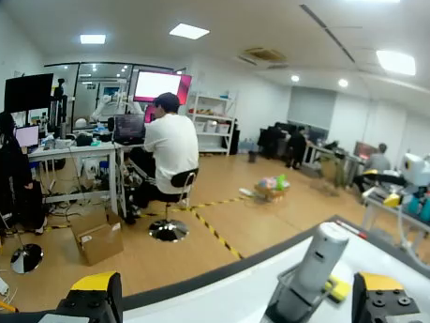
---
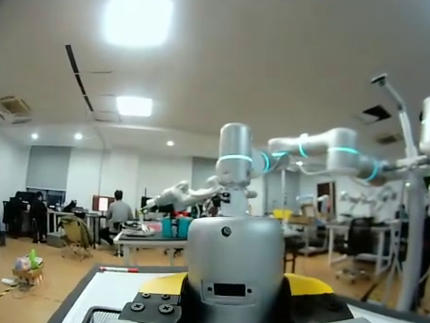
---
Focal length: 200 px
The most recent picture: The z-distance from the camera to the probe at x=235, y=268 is 0.07 m.
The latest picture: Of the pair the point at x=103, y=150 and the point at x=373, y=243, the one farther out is the point at x=103, y=150.
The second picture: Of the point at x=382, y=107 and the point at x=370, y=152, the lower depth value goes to the point at x=382, y=107.
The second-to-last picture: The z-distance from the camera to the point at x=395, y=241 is 1.63 m.
